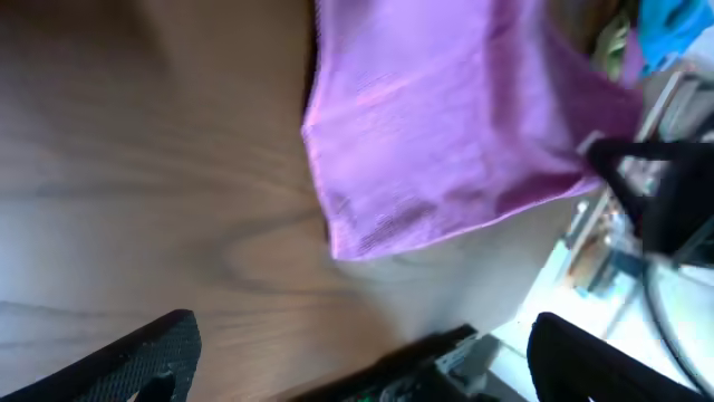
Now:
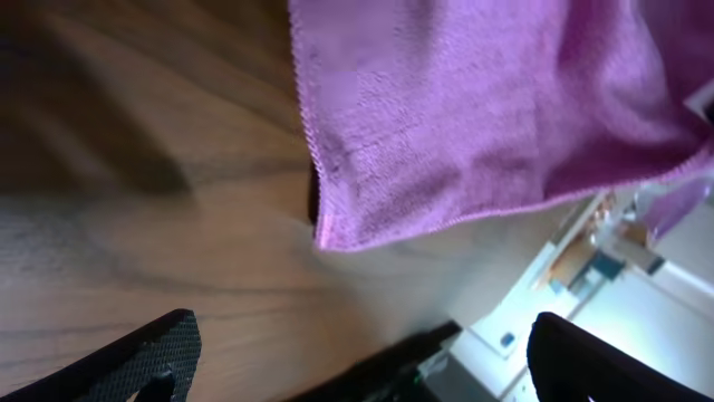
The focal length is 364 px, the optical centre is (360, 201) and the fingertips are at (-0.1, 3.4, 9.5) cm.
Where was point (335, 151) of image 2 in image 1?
[338, 201]
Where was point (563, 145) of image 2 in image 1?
[505, 178]
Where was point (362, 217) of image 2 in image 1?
[359, 238]
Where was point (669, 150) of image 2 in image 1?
[571, 176]
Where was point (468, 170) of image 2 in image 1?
[441, 202]
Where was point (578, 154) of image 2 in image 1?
[516, 183]
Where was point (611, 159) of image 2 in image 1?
[538, 183]
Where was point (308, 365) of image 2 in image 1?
[340, 354]
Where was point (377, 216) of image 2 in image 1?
[370, 237]
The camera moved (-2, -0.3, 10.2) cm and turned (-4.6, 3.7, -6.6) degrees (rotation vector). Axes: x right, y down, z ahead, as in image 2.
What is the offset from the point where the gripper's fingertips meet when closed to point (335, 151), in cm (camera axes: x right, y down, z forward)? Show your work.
In image 1: (338, 201)
Lens distortion: small
Corrected for the turn = (338, 201) rotated by (4.6, -3.7, 6.6) degrees = (316, 168)
Parallax in x = 316 - 335 = -19 px
Pixels from centre = 316 - 360 = -44 px
Depth = (focal length * move right - pixels from centre * move ahead) / parallax = (364 * (-2) - (-44) * 10.2) / (-19) = (-728 - (-448.8)) / (-19) = -279.2 / (-19) = 14.7 cm
Right of the camera = (x - centre x) * depth / focal length = (335 - 360) * 14.7 / 364 = -1.0 cm
Down from the camera = (y - centre y) * depth / focal length = (151 - 201) * 14.7 / 364 = -2.0 cm
From the fingertips = (right, down, depth) - fingertips = (-1.0, -2.0, 14.7) - (-0.1, 3.4, 9.5) = (-0.9, -5.4, 5.2) cm
If I closed now, would that point be between the fingertips? no
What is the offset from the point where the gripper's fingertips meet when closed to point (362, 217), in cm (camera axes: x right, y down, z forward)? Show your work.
In image 1: (359, 238)
Lens distortion: small
Corrected for the turn = (359, 238) rotated by (4.6, -3.7, 6.6) degrees = (333, 207)
Parallax in x = 333 - 362 = -29 px
Pixels from centre = 333 - 360 = -27 px
Depth = (focal length * move right - pixels from centre * move ahead) / parallax = (364 * (-2) - (-27) * 10.2) / (-29) = (-728 - (-275.4)) / (-29) = -452.6 / (-29) = 15.6 cm
Right of the camera = (x - centre x) * depth / focal length = (362 - 360) * 15.6 / 364 = 0.1 cm
Down from the camera = (y - centre y) * depth / focal length = (217 - 201) * 15.6 / 364 = 0.7 cm
From the fingertips = (right, down, depth) - fingertips = (0.1, 0.7, 15.6) - (-0.1, 3.4, 9.5) = (0.2, -2.7, 6.1) cm
If I closed now, would that point be between the fingertips? no
